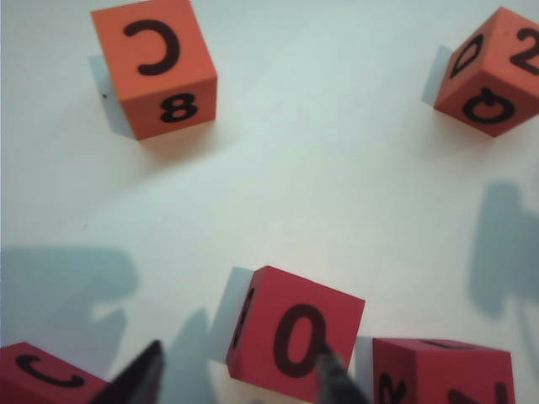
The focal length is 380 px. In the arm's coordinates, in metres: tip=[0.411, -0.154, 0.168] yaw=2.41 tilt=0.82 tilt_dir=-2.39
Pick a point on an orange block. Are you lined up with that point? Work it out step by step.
Orange block: at (162, 69)
Spot straight below the gripper: (236, 341)
Error right in the picture ~ -0.044 m
Error up in the picture ~ 0.127 m
Picture right, in the arm's axes = (cos(yaw), sin(yaw)) = (cos(2.41), sin(2.41)) = (-0.744, 0.668)
Picture up, in the arm's axes = (-sin(yaw), cos(yaw)) = (-0.668, -0.744)
Move = error right * picture right + error up * picture up = -0.044 * (-0.744, 0.668) + 0.127 * (-0.668, -0.744) = (-0.052, -0.124) m
Target = tip + move = (0.411, -0.154) + (-0.052, -0.124) = (0.359, -0.278) m
Length of the move = sqrt((-0.052)**2 + (-0.124)**2) = 0.134 m
Lined up (within 0.02 m)? 0.134 >= 0.02, so no
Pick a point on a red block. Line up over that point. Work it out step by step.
Red block: at (416, 370)
Spot straight below the gripper: (236, 341)
Error right in the picture ~ 0.084 m
Error up in the picture ~ -0.012 m
Picture right, in the arm's axes = (cos(yaw), sin(yaw)) = (cos(2.41), sin(2.41)) = (-0.744, 0.668)
Picture up, in the arm's axes = (-sin(yaw), cos(yaw)) = (-0.668, -0.744)
Move = error right * picture right + error up * picture up = 0.084 * (-0.744, 0.668) + (-0.012) * (-0.668, -0.744) = (-0.054, 0.065) m
Target = tip + move = (0.411, -0.154) + (-0.054, 0.065) = (0.357, -0.089) m
Length of the move = sqrt((-0.054)**2 + 0.065**2) = 0.085 m
Lined up to begin with (within 0.02 m)? 0.085 >= 0.02, so no
